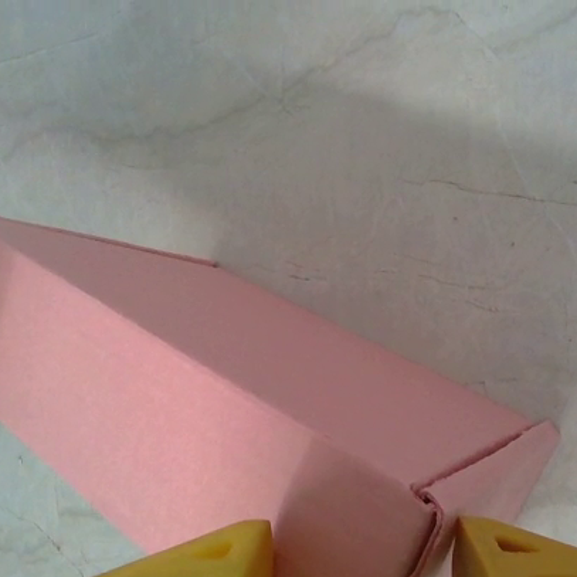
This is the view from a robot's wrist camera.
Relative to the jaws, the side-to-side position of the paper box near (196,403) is 3.1 centimeters to the left.
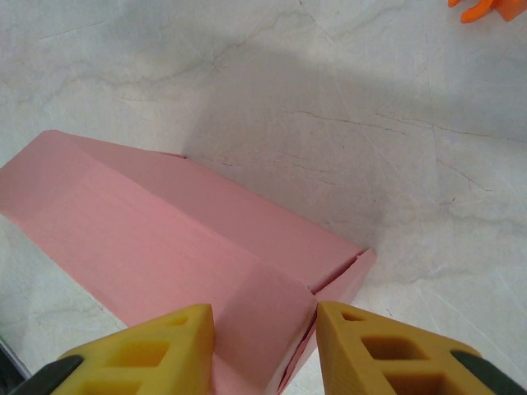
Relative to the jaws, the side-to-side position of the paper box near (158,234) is 3.8 centimeters to the left.
